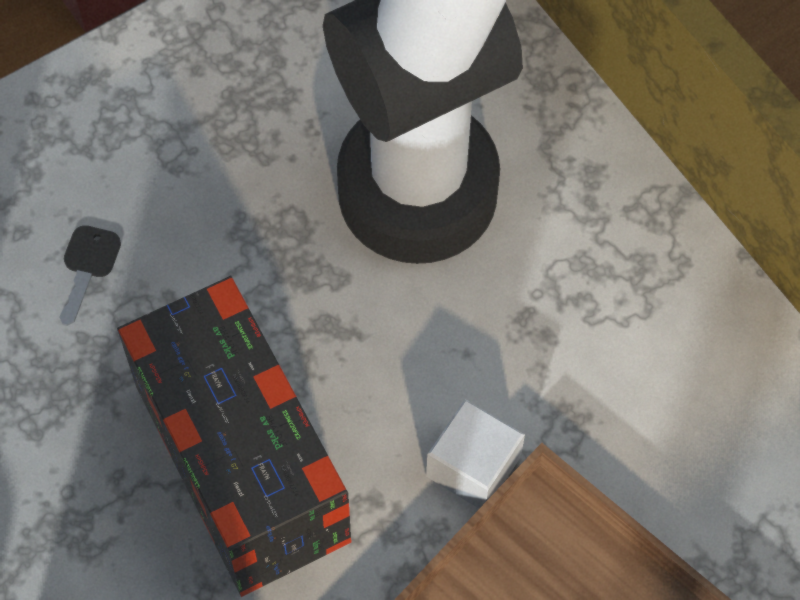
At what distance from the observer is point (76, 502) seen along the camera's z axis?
92.1 centimetres

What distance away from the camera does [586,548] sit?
0.909m

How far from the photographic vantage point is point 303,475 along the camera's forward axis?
0.847 metres

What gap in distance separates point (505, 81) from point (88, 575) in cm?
31.7

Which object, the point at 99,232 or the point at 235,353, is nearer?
the point at 235,353

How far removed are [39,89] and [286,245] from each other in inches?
6.76

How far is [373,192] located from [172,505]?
0.632 feet

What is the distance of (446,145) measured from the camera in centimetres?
90.4

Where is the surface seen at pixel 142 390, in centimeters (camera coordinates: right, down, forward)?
(-12.8, 4.5, 90.8)

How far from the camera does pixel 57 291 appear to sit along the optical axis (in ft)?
3.185

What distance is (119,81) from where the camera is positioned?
1027mm

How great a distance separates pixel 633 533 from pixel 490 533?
0.071 metres

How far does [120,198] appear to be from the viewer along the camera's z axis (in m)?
0.995

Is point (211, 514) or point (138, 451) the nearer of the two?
point (211, 514)

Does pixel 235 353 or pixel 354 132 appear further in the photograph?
pixel 354 132

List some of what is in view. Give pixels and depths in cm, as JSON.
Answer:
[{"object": "key", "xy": [88, 263], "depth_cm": 97.5}]

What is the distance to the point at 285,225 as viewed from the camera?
0.989 meters

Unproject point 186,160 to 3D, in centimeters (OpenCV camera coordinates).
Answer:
(-11.8, -7.7, 100.5)
